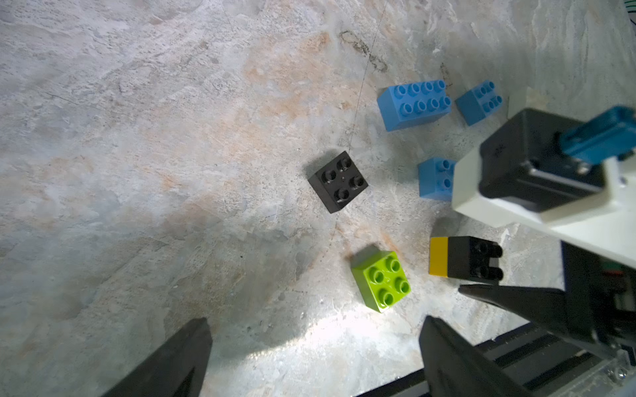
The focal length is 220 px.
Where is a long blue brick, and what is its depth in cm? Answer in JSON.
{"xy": [414, 103], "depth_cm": 20.1}
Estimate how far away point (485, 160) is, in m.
0.118
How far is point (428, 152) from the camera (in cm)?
22.2
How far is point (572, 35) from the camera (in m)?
0.353
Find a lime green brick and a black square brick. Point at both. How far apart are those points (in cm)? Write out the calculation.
Lime green brick: at (380, 280), depth ≈ 16.0 cm
Black square brick: at (339, 180), depth ≈ 16.6 cm
Offset in the image plane ≈ 7.3 cm
Depth offset = 16.6 − 16.0 = 0.6 cm
Total distance = √(offset in the image plane² + depth offset²) = √(7.3² + 0.6²) = 7.3 cm
